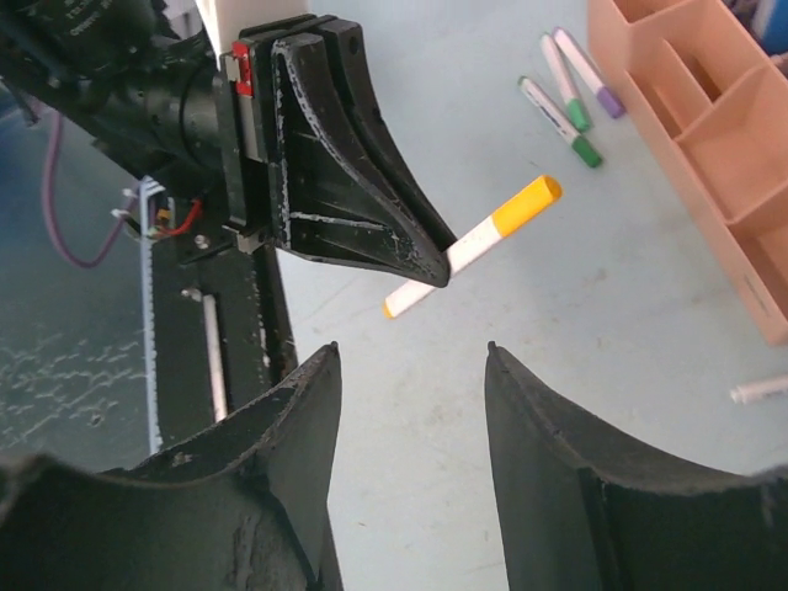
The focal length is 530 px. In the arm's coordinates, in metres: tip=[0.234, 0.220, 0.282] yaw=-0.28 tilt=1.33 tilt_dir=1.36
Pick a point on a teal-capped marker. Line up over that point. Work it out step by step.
Teal-capped marker: pixel (546, 105)
Spot straight below the gripper: (521, 467)
Gap right in the image ≈ 0.050 m
Gap up in the image ≈ 0.318 m
Image right, in the arm's axes = (cos(yaw), sin(yaw)) = (cos(-0.28), sin(-0.28)) = (0.961, -0.276)
Image up, in the arm's axes = (-sin(yaw), cos(yaw)) = (0.276, 0.961)
Move = gap right · image right + gap up · image up = 0.050 · (0.961, -0.276) + 0.318 · (0.276, 0.961) = (0.136, 0.292) m
Goal = tip + move = (0.234, 0.220) + (0.136, 0.292) = (0.370, 0.512) m
Distance to move = √(0.136² + 0.292²) = 0.322 m
Lined up already (within 0.02 m)? 0.322 ≥ 0.02, so no
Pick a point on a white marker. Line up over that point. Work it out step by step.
White marker: pixel (611, 104)
Spot straight below the gripper: (521, 467)
Gap right in the image ≈ 0.106 m
Gap up in the image ≈ 0.303 m
Image right, in the arm's axes = (cos(yaw), sin(yaw)) = (cos(-0.28), sin(-0.28)) = (0.961, -0.276)
Image up, in the arm's axes = (-sin(yaw), cos(yaw)) = (0.276, 0.961)
Move = gap right · image right + gap up · image up = 0.106 · (0.961, -0.276) + 0.303 · (0.276, 0.961) = (0.185, 0.262) m
Goal = tip + move = (0.234, 0.220) + (0.185, 0.262) = (0.419, 0.482) m
Distance to move = √(0.185² + 0.262²) = 0.321 m
Lined up already (within 0.02 m)? 0.321 ≥ 0.02, so no
